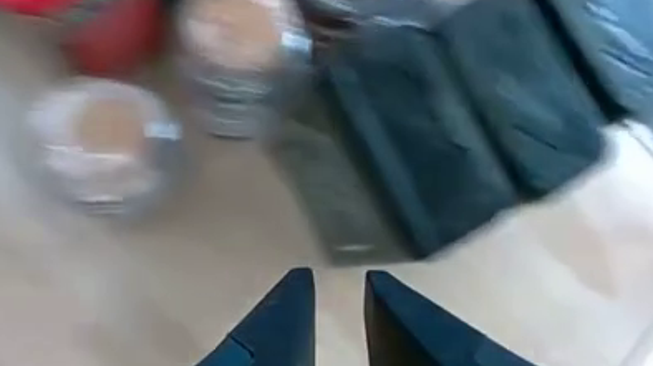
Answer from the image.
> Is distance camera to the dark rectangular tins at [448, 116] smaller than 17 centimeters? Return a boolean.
false
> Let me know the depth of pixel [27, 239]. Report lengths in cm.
22.1
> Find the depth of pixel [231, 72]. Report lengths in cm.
21.3
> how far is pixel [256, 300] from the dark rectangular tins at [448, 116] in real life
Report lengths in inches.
4.6
